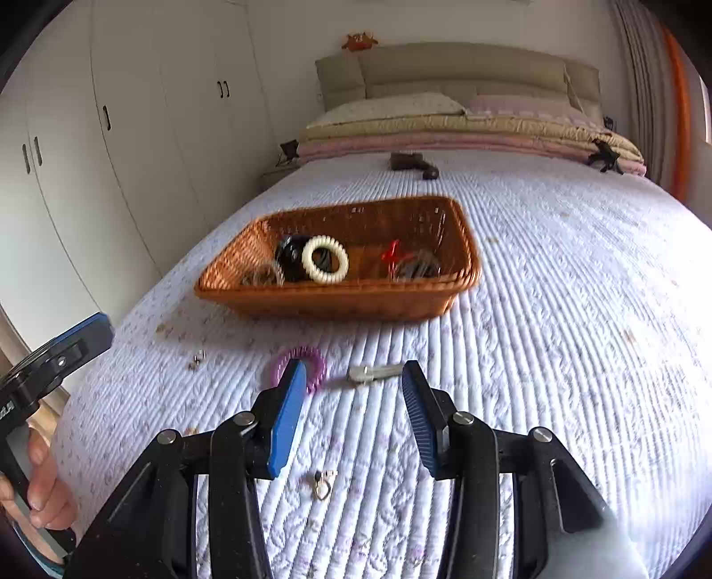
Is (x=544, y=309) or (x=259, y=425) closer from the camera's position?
(x=259, y=425)

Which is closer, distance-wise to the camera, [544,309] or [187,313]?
[544,309]

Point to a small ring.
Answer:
(322, 486)

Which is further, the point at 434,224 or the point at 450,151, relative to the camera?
the point at 450,151

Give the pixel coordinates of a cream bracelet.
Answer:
[325,259]

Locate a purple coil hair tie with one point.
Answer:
(314, 358)

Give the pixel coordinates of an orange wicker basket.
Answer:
[320, 305]

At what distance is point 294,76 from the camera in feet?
4.703

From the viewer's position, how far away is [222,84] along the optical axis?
3.829ft

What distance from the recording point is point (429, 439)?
0.072 m

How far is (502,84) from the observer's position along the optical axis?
105.3 centimetres

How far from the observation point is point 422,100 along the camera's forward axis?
3.168 ft

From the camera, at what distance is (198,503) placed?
0.137m

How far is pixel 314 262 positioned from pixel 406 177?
48.1 cm

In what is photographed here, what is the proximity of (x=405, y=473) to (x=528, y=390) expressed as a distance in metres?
0.112

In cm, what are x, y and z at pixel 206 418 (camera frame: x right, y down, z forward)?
(-13.2, 10.8, 20.0)

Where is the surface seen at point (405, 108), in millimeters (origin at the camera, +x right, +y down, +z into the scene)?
(214, -807, 962)

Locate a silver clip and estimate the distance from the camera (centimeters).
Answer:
[371,373], 20.7 centimeters

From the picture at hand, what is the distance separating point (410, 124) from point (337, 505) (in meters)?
1.190

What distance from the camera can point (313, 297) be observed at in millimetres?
215

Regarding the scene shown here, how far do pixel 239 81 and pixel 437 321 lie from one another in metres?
1.987

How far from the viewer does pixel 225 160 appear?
1368mm
